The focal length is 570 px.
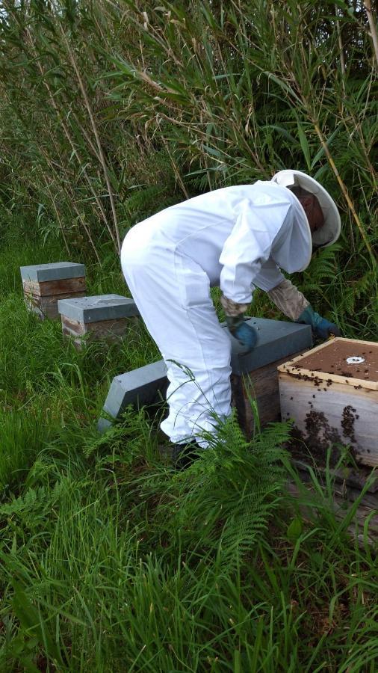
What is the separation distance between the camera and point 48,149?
633cm

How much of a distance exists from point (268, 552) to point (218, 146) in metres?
2.85

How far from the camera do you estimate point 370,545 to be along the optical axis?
1839 mm

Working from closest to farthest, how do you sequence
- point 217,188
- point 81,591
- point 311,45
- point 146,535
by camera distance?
point 81,591 → point 146,535 → point 311,45 → point 217,188

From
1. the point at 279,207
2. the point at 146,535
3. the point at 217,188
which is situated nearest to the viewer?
the point at 146,535

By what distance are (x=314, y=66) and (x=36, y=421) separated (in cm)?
231

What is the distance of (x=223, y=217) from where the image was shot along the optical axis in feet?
8.52

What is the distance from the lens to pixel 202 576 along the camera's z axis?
1.71m

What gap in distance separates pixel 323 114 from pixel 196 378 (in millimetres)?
1905

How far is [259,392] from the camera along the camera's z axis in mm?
2682

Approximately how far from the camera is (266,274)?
9.93 feet

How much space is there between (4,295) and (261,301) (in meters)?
3.11

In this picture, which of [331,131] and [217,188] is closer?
[331,131]

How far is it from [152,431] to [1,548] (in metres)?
1.00

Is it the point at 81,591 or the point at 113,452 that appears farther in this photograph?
the point at 113,452

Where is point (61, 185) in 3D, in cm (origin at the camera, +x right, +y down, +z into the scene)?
(-141, -167, 627)

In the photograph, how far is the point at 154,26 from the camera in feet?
13.2

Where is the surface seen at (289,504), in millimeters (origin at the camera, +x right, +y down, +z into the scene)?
(363, 606, 2045)

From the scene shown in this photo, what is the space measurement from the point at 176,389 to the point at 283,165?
6.60 ft

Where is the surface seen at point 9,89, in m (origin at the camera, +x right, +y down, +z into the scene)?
(-1.71, -2.35, 5.38)

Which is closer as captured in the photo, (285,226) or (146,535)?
(146,535)

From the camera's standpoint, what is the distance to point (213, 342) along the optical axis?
99.2 inches

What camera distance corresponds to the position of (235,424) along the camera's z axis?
7.00ft
